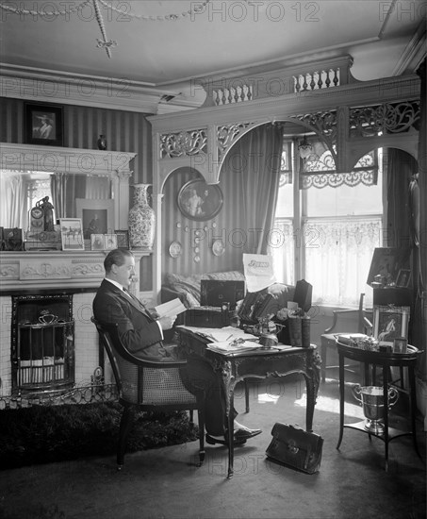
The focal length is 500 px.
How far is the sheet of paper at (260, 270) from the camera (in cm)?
434.0
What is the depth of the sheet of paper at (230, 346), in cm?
344.1
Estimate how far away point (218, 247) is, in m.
6.816
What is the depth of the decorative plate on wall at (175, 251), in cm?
653.1
